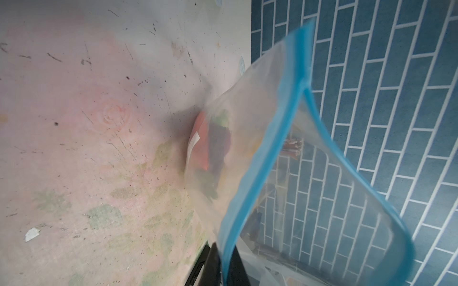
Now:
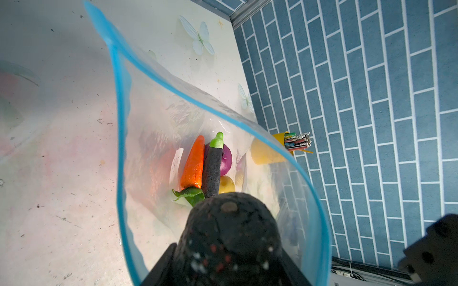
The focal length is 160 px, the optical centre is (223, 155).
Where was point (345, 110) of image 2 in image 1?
[341, 125]
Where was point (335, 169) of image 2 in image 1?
[312, 179]
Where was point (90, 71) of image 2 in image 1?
out of view
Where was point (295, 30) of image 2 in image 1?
[322, 13]
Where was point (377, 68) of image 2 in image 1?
[389, 90]
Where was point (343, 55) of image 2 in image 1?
[361, 63]
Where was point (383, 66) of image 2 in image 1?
[396, 90]
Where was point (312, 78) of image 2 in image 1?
[321, 78]
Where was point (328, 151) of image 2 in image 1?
[311, 161]
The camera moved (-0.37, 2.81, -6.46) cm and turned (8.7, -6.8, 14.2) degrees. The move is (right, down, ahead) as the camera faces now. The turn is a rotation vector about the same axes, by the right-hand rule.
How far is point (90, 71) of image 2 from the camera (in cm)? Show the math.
Match in image 1: out of view, so can't triangulate
Estimated depth ≈ 22.6 cm
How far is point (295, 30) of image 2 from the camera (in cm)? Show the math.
Match in image 1: (322, 13)
Lens distortion: small, but non-square pixels can throw off triangulation
Estimated depth ≈ 53.2 cm
